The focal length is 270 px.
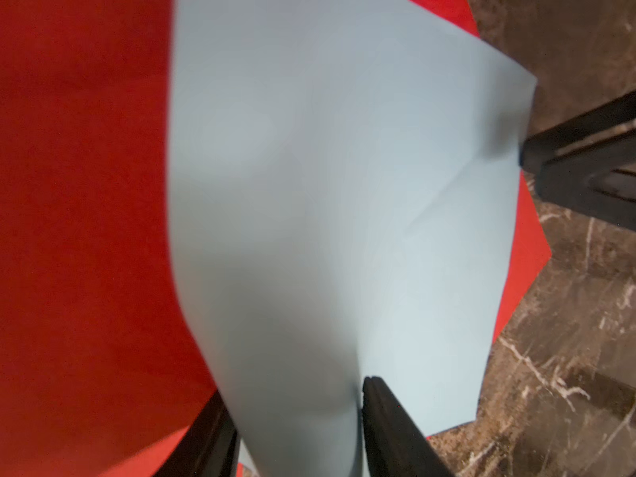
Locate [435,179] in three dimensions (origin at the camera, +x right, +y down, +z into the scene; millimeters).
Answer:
(49, -23, 116)

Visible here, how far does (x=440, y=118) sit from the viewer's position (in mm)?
114

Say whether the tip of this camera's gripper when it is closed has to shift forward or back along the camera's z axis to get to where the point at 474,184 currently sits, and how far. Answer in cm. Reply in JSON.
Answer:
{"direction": "forward", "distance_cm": 3.5}

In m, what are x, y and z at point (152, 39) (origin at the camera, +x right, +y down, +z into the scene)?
(-0.045, -0.051, 0.070)

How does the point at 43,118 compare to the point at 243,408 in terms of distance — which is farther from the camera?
the point at 243,408

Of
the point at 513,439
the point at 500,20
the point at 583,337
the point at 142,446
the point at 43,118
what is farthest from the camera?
the point at 583,337

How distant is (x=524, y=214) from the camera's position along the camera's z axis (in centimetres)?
16.2

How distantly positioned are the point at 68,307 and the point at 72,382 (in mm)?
21

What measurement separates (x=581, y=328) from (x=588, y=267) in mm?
49

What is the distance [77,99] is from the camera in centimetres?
6.4

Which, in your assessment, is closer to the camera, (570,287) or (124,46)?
(124,46)

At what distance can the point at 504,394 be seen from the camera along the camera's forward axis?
0.611 feet

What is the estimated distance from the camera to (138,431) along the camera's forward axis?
82 millimetres

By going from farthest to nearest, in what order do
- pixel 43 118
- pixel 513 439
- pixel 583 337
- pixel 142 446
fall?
pixel 583 337, pixel 513 439, pixel 142 446, pixel 43 118

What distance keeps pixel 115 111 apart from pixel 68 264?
4.1 centimetres

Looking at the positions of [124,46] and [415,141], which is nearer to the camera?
[124,46]

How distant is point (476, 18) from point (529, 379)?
216 millimetres

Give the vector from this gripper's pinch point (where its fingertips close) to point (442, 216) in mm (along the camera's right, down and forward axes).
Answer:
(60, -60, 27)

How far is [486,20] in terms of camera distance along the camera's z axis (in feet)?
0.41

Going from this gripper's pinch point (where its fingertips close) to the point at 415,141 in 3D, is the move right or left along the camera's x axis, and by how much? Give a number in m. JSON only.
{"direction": "right", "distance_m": 0.043}

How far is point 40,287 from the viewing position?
66mm

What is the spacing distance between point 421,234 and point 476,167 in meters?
0.04

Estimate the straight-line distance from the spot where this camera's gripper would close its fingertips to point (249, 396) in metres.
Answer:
0.02

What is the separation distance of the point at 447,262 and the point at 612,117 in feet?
0.31

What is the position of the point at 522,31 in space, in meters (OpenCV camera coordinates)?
(0.101, -0.096, 0.139)

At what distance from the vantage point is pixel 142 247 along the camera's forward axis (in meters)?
0.08

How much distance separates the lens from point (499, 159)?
139 millimetres
